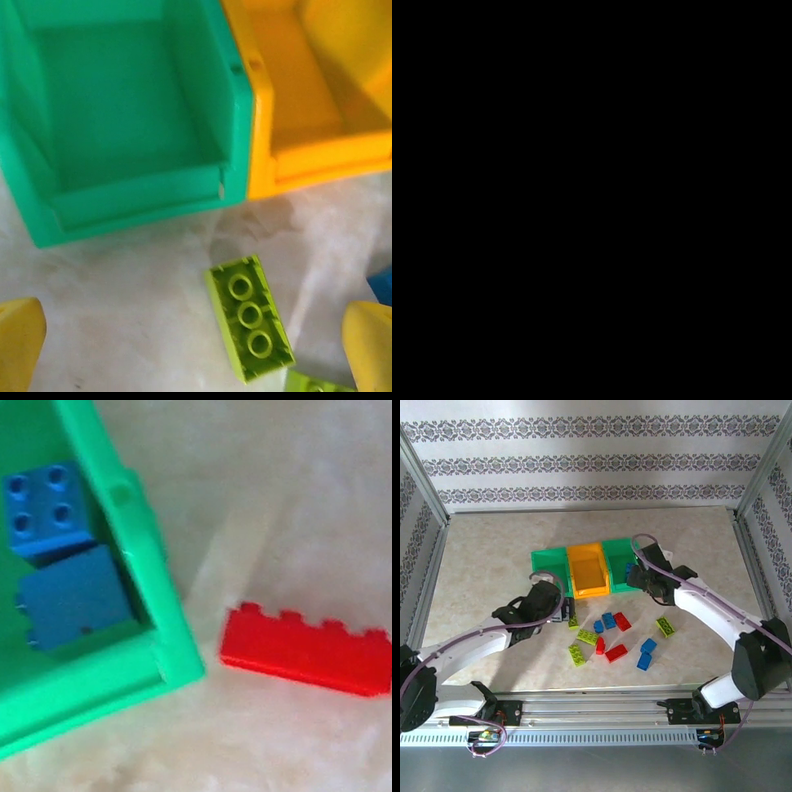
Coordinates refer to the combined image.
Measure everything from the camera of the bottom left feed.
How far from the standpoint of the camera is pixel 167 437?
0.252 m

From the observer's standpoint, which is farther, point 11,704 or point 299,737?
point 299,737

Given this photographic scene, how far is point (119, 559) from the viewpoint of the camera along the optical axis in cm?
20.9

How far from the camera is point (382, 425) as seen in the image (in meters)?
0.244

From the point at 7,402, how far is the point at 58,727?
168mm

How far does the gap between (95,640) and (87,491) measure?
59 mm

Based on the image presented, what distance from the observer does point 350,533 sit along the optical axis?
234 mm

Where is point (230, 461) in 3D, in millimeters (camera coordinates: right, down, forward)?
(16, -62, 246)

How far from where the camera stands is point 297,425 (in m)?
0.247

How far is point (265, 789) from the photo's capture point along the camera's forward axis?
0.695 feet

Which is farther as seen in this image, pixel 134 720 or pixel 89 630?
pixel 134 720

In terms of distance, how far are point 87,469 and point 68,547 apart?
5.1cm

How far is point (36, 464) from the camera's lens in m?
0.251

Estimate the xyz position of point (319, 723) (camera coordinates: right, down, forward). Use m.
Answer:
(0.051, 0.053, 0.216)

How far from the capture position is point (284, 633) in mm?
195

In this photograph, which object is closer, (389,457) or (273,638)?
(273,638)
